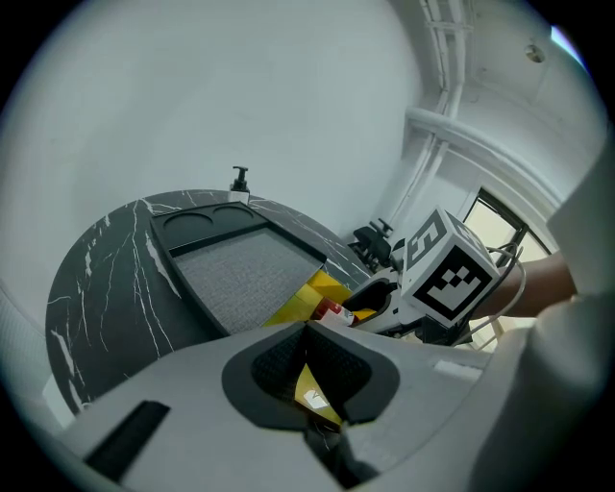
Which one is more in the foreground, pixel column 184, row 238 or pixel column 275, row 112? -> pixel column 184, row 238
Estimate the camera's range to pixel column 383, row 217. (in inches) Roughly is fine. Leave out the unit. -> 75
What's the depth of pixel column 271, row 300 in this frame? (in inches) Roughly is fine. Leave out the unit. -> 7
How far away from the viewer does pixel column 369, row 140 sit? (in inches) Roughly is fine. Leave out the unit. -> 43
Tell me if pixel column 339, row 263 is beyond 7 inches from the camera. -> Yes
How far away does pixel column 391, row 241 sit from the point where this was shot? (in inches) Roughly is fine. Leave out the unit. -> 74
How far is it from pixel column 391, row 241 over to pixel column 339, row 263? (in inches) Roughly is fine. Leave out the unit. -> 72
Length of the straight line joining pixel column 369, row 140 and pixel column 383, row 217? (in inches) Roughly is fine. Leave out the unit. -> 44
